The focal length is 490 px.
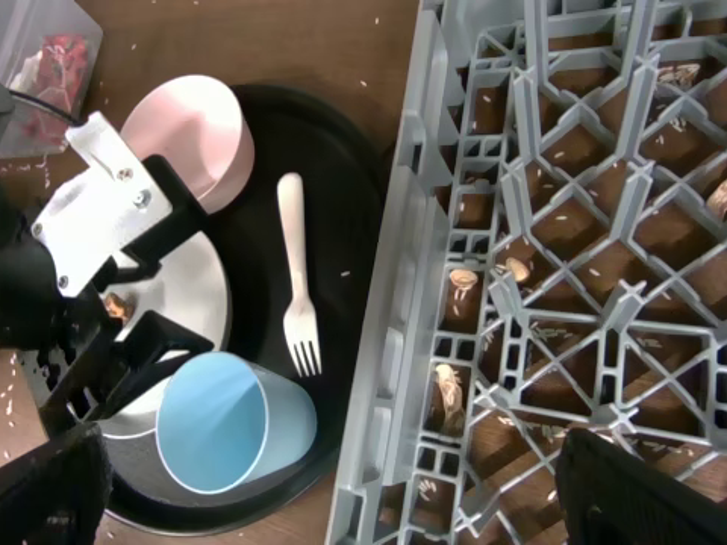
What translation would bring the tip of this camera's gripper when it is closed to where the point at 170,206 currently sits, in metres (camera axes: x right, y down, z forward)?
(-0.087, -0.067, 0.140)

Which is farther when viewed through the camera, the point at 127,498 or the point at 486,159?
the point at 127,498

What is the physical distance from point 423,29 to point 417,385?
20.3 cm

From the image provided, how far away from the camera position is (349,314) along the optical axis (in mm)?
349

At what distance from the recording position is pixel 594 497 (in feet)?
0.278

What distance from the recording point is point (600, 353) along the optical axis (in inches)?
10.93

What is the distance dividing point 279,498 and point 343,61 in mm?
349

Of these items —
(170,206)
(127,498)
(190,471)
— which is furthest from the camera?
(127,498)

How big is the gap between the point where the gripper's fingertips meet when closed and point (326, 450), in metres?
0.246

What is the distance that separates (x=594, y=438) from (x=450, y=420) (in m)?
0.226

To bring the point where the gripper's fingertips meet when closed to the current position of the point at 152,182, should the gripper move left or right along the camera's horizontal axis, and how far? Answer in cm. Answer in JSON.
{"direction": "left", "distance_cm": 9.4}

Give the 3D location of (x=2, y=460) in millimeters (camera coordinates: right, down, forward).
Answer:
(-341, 178, 436)

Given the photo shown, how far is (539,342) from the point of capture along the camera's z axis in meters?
0.285

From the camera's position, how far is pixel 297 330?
34.8 centimetres

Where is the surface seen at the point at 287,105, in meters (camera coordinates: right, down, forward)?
(-0.066, -0.142, 0.414)

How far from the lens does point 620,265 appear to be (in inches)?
11.69

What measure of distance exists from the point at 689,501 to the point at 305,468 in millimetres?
290

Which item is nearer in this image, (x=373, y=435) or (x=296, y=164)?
(x=373, y=435)

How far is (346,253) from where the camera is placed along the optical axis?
36.3 cm

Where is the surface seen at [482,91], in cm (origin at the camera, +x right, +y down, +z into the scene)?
(8.5, -13.1, 36.1)

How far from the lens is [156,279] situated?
40.1 centimetres

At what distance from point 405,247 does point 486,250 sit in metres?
0.090

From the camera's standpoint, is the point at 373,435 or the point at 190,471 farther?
the point at 190,471

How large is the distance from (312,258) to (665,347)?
0.229 meters

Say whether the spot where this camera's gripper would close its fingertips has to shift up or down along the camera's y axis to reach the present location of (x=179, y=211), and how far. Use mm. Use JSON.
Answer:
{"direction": "up", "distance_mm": 65}

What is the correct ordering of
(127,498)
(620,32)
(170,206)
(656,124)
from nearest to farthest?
1. (170,206)
2. (656,124)
3. (620,32)
4. (127,498)

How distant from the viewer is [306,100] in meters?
0.404
